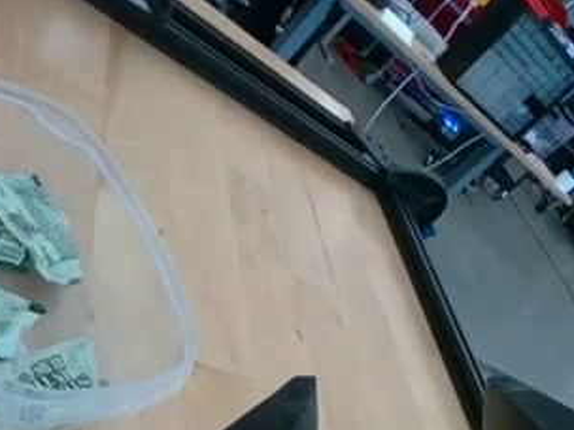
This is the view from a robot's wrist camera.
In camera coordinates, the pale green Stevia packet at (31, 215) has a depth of 266 millimetres.
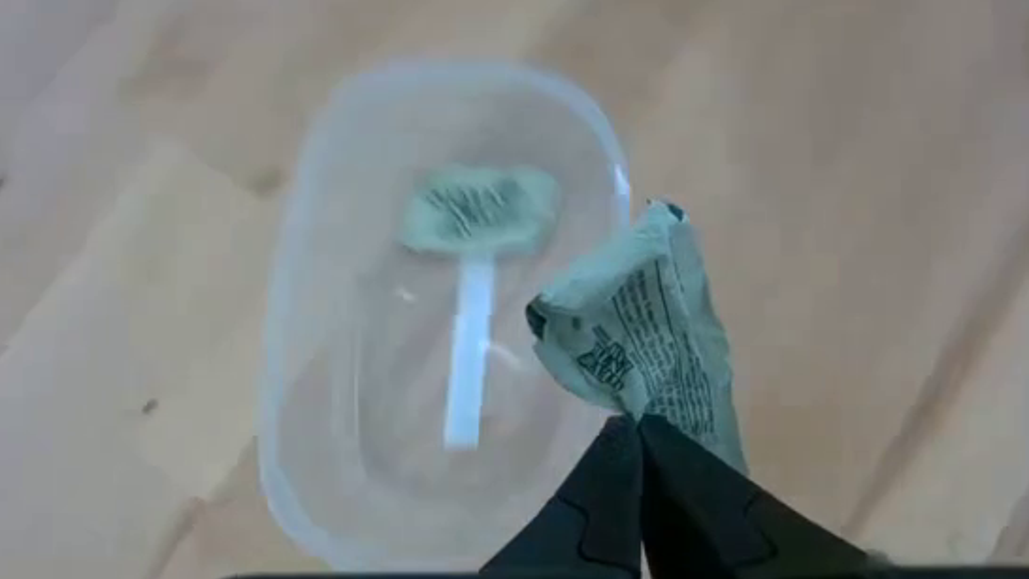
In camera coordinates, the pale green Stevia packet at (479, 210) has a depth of 214 millimetres.
